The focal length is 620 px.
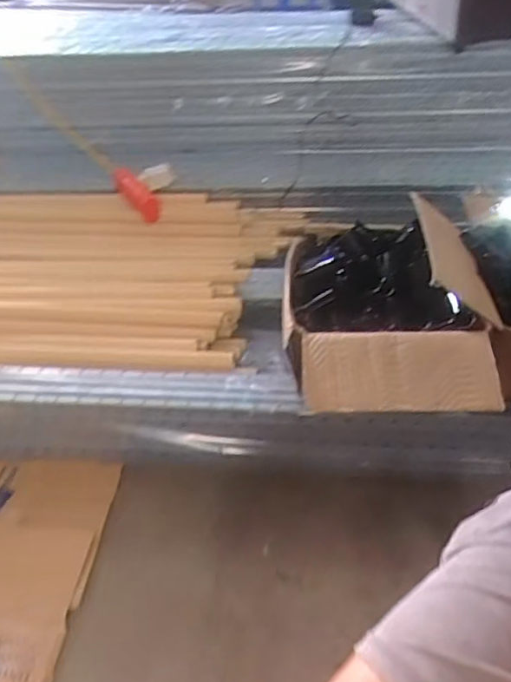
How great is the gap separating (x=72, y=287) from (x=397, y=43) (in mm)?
899

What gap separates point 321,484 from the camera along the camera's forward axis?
1037 millimetres

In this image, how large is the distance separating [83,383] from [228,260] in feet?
1.37

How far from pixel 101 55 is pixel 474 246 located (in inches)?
36.13

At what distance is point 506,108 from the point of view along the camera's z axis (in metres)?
1.41

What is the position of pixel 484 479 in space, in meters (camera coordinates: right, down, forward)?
(0.373, 0.225, 1.016)

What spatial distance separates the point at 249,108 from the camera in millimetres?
1453

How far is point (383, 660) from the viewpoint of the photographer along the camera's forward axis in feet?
1.30

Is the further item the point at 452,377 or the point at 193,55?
the point at 193,55

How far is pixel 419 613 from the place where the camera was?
415 mm

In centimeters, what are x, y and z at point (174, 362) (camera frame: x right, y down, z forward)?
(-13.6, 3.5, 105.6)

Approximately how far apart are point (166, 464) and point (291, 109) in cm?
88.1

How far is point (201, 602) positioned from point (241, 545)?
0.324 ft

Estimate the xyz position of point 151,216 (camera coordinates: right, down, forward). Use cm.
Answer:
(-22.5, -27.0, 134.3)

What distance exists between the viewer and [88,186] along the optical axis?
1.45 metres

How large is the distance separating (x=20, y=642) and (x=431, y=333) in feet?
2.31

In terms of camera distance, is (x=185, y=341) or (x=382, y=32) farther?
(x=382, y=32)

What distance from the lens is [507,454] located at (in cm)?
100.7

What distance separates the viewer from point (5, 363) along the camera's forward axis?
107.7 centimetres

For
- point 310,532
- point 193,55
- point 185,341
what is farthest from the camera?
point 193,55

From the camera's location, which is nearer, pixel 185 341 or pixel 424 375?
pixel 424 375

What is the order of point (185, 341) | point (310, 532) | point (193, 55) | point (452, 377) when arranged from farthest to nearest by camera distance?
point (193, 55) → point (185, 341) → point (310, 532) → point (452, 377)

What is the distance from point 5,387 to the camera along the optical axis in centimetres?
102.5
